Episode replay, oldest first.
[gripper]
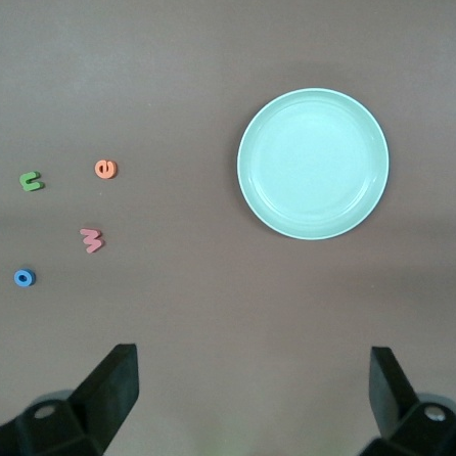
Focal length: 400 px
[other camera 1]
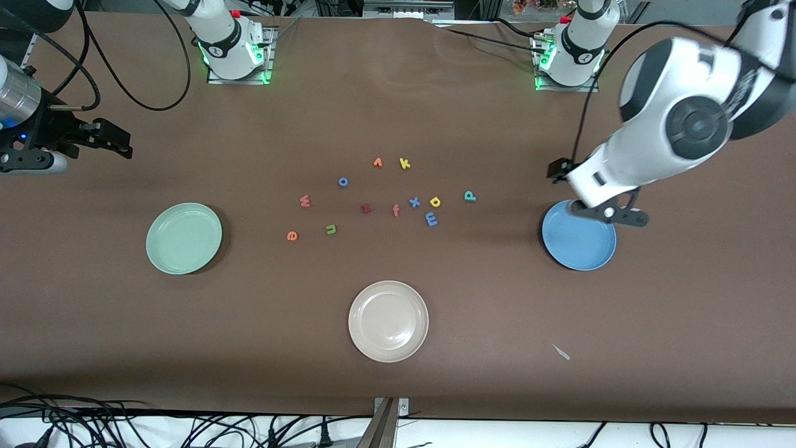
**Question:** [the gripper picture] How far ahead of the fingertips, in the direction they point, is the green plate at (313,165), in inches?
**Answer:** 15.1 in.

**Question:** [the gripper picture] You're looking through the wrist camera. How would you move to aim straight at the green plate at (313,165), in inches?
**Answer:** Right: 2.1 in, up: 3.1 in.

